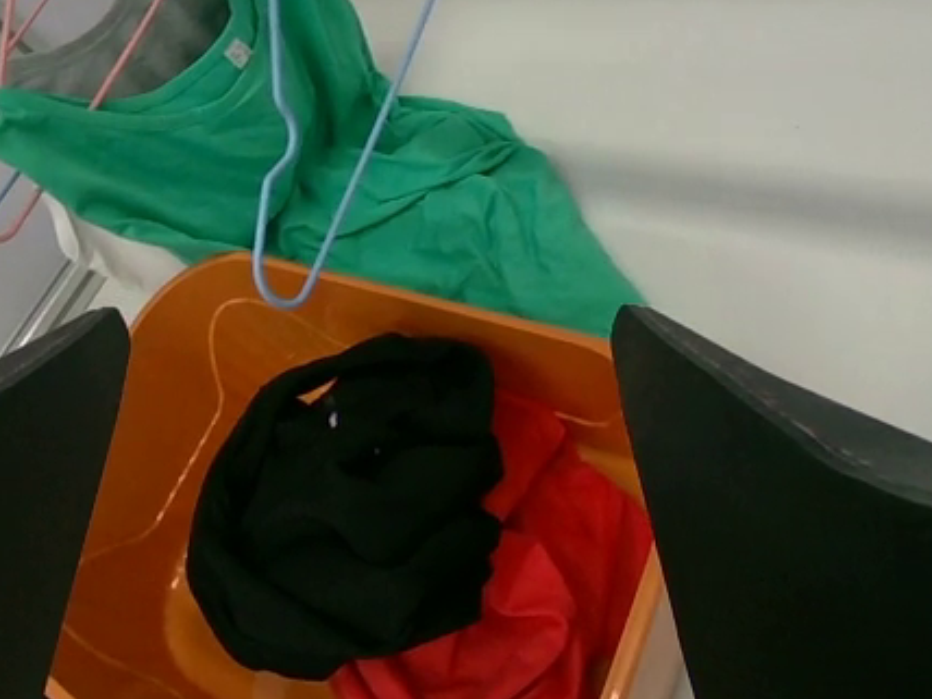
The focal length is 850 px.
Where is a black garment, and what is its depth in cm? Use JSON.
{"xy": [345, 541], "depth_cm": 39.0}
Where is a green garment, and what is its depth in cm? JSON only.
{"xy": [462, 214], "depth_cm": 65.3}
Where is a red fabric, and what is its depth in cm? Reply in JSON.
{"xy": [506, 678], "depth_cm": 41.0}
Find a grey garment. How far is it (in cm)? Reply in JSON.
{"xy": [190, 18], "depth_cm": 61.5}
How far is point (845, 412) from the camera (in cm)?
9.6
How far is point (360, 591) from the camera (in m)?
0.378
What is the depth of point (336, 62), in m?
0.732
